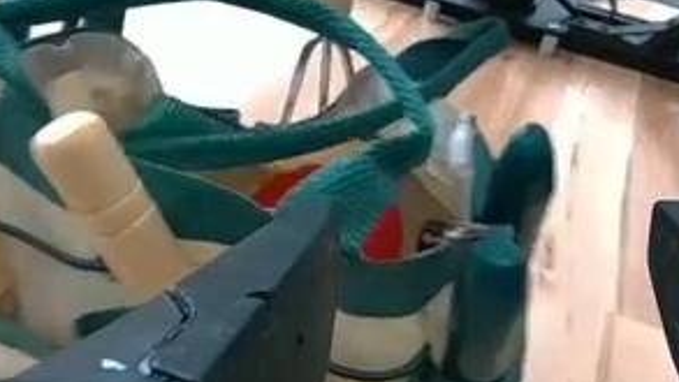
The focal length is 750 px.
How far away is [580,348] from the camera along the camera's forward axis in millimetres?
367

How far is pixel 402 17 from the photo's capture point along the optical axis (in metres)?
0.652

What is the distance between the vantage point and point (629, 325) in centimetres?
38.2

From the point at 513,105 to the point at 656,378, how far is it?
25.1 centimetres

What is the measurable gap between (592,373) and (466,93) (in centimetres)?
25.8

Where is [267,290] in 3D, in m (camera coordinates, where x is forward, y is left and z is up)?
(0.078, 0.007, -0.010)

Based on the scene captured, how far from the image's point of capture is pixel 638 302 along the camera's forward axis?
397 millimetres

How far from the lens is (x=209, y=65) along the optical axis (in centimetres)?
54.4

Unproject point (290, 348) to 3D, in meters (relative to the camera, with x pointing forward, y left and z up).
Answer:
(0.085, 0.005, -0.017)

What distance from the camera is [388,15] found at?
653 mm

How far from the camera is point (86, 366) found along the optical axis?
65 millimetres

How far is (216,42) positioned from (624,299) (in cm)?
34.6

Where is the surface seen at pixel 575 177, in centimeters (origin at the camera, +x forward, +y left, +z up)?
(48.7, -15.8, 0.9)

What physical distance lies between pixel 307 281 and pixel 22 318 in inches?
5.45

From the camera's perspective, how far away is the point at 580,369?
35.6 centimetres

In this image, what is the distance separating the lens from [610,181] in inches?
19.15
